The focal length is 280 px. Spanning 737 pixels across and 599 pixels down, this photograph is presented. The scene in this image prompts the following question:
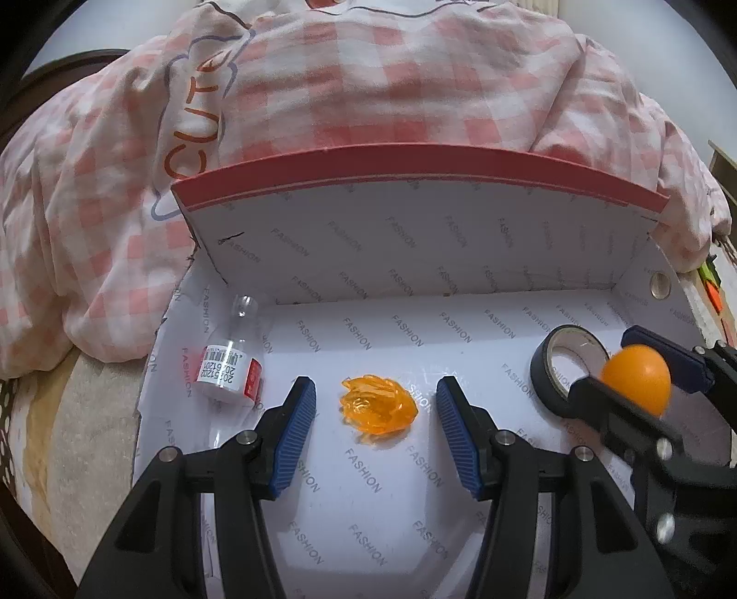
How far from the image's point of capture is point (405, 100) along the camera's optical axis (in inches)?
4.18

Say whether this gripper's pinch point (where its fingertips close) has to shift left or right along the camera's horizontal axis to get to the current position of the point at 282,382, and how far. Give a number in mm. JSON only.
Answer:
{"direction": "left", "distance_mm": 46}

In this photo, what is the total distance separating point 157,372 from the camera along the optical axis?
0.09 m

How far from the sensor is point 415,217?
120 millimetres

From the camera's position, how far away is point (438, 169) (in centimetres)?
10.0

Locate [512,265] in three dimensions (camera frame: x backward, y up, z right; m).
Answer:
(-0.146, 0.025, 0.078)

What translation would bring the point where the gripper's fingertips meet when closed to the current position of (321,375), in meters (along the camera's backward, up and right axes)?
(-0.005, 0.002, -0.026)

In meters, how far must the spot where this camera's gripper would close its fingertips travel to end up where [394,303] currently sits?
0.05

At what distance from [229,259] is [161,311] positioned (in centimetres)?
5.5

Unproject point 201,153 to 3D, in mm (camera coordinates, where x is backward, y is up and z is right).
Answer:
(-126, 93, -103)

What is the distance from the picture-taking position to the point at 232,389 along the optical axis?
105mm

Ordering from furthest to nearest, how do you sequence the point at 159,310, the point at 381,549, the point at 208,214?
the point at 159,310 → the point at 208,214 → the point at 381,549

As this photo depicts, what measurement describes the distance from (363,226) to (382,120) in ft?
0.17

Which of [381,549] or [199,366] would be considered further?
[199,366]

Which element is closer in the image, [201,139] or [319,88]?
[319,88]

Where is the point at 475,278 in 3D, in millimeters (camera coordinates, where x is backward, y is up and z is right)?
(-155, 17, 58)

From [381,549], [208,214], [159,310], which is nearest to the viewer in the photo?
[381,549]

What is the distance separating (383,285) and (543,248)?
0.09m

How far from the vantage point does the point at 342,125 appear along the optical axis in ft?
0.36

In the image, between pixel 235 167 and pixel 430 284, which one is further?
pixel 430 284

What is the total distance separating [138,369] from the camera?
0.14 meters

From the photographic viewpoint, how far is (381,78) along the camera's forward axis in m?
0.10

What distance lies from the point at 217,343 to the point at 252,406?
3.5cm

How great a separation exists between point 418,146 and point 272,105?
75 millimetres

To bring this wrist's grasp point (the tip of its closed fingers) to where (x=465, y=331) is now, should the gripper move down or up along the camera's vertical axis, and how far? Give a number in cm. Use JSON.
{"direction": "up", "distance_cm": 2.3}

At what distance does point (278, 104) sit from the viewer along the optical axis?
0.10m

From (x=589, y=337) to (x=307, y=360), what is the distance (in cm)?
15.4
